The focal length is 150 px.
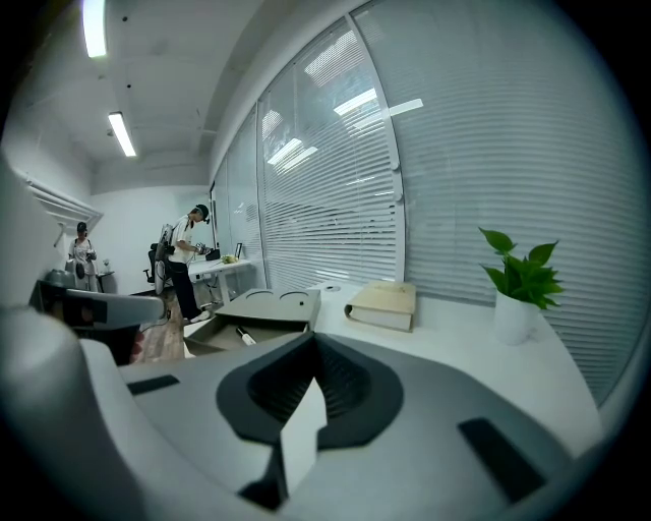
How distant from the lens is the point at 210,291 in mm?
2124

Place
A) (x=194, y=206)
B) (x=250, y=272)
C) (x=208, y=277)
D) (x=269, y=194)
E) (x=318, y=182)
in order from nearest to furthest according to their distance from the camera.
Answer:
1. (x=318, y=182)
2. (x=269, y=194)
3. (x=250, y=272)
4. (x=208, y=277)
5. (x=194, y=206)

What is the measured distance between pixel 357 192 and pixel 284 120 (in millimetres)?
835

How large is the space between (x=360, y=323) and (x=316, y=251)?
504 mm

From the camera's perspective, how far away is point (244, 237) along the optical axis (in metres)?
1.597

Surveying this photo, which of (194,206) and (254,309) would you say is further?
(194,206)

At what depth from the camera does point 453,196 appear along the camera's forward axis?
13.61 inches

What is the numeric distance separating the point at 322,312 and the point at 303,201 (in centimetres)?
62.0

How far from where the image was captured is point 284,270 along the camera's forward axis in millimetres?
1081

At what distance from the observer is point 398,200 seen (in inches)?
18.08

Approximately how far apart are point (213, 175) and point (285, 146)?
9.626ft

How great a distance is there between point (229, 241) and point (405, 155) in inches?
93.72

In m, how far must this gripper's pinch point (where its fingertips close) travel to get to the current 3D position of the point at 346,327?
0.267

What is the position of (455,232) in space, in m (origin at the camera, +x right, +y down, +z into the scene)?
(0.407, -0.080, 0.361)

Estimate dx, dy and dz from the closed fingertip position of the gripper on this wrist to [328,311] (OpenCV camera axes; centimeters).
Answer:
(3.6, 9.7, 31.6)

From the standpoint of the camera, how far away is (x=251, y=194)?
1300 mm

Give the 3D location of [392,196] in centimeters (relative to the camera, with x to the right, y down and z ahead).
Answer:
(25.8, -21.7, 48.0)

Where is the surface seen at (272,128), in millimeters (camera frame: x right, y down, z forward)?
(-352, -1008, 943)

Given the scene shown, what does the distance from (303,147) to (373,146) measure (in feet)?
1.438

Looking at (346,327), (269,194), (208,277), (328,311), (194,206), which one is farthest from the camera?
(194,206)

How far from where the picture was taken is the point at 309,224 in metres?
0.808

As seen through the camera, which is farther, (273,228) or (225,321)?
(273,228)

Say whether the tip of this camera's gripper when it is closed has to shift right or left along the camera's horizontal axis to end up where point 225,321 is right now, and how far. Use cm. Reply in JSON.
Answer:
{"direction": "left", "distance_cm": 23.1}

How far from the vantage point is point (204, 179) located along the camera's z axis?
316.8 cm

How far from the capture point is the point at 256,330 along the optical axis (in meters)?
0.328

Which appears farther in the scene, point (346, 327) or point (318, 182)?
point (318, 182)

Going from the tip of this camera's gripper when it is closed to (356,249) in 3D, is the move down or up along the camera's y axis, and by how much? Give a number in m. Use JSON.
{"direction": "up", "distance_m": 0.093}
